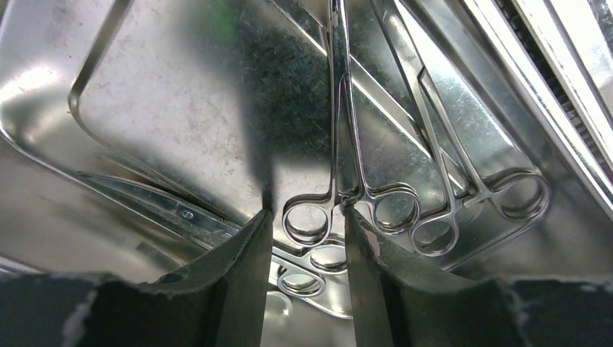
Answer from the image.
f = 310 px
The camera sees point (x=199, y=151) at a depth of 5.3 inches.
The distance from the camera to point (x=324, y=46) is 4.4 inches.
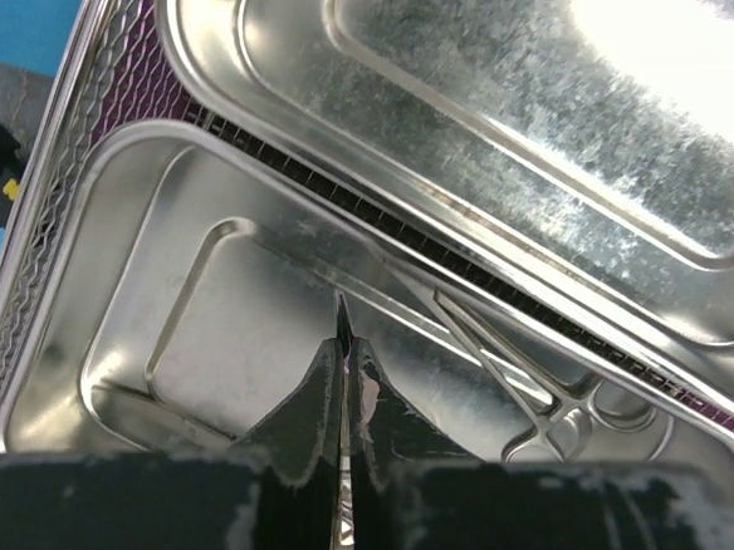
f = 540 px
The camera sees point (x=591, y=202) at a depth of 7.6 inches.
The distance from the camera to point (x=640, y=234) is 7.7 inches.
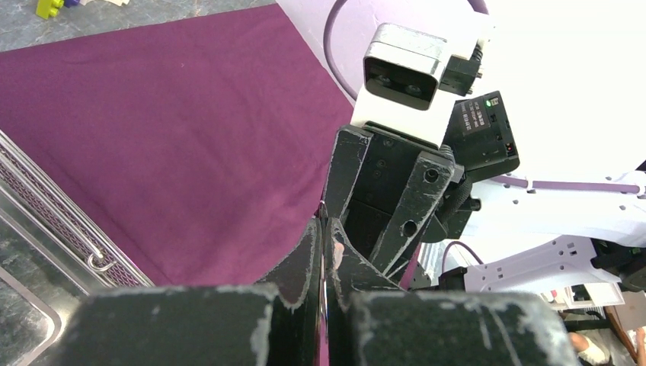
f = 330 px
The camera sees point (x=537, y=191) at a depth of 12.5 inches.
The distance from the camera to point (x=609, y=270) is 14.6 inches.
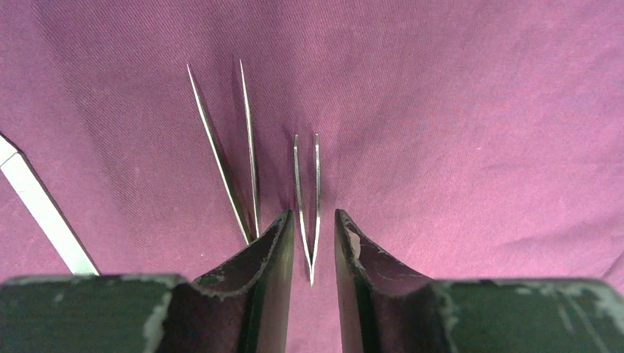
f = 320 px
The camera sees point (x=508, y=44) at a depth of 4.8 inches.
The distance from the camera to point (x=567, y=83) is 5.3 inches.
